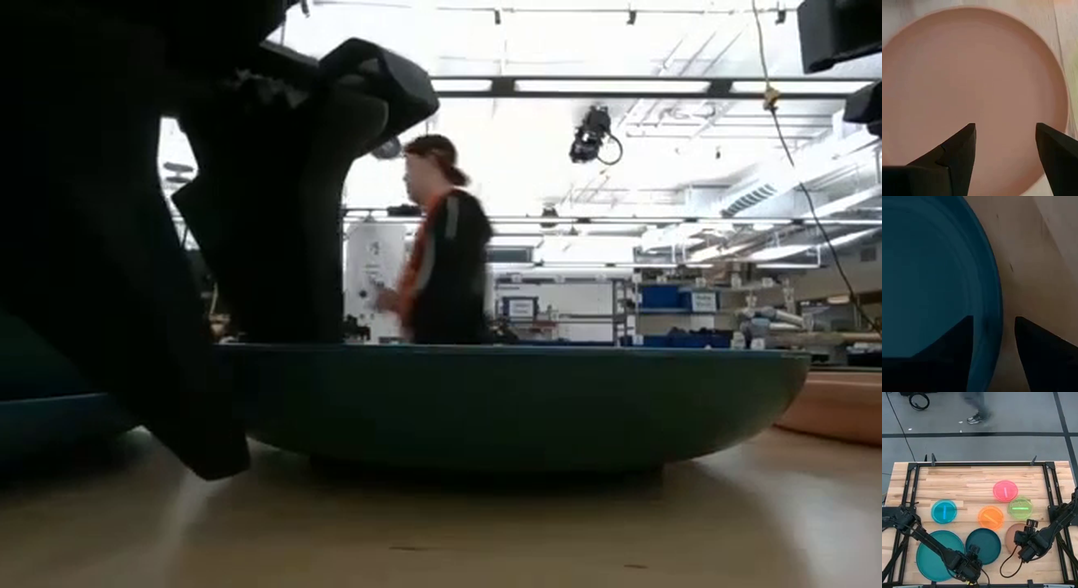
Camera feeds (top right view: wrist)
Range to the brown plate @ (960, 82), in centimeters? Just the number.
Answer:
15.9
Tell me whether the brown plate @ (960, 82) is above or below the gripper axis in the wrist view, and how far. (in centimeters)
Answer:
up 1.5
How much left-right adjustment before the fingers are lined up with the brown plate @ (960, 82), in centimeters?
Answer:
left 3.9
